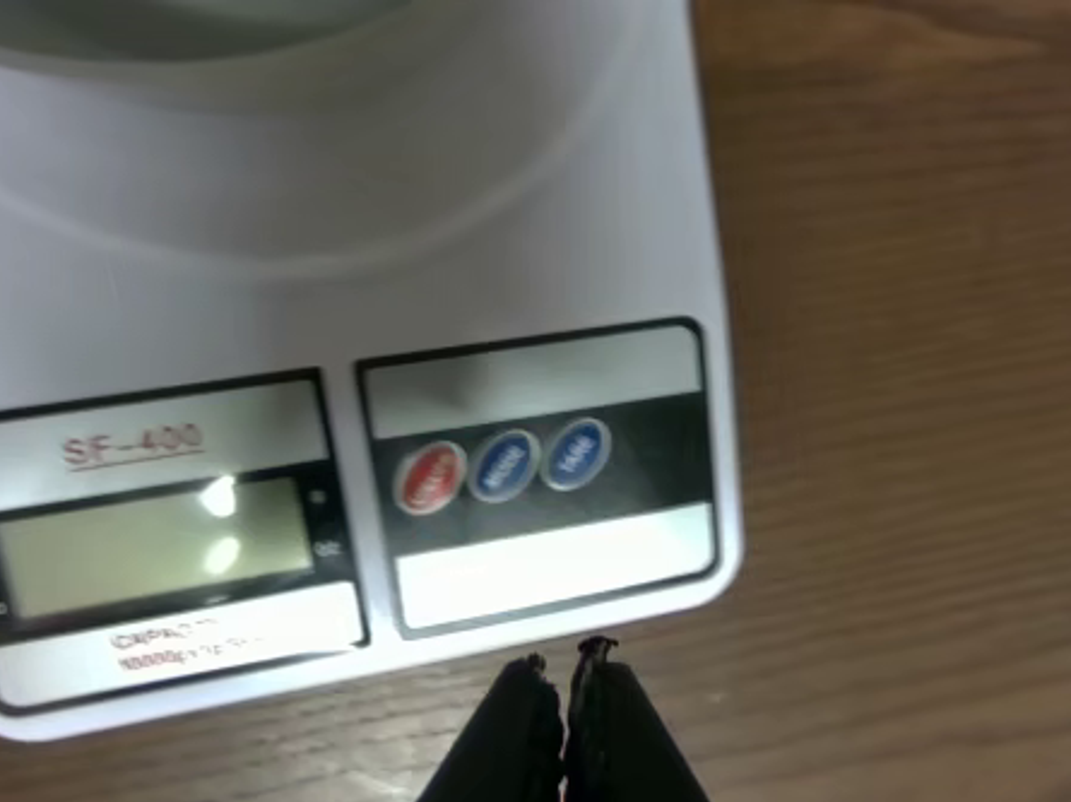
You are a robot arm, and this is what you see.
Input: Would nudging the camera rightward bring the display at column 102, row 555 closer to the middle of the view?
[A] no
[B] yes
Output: [A]
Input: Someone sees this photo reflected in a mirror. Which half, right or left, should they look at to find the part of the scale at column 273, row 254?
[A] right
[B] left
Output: [A]
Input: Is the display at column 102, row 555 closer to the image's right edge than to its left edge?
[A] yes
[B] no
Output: [B]
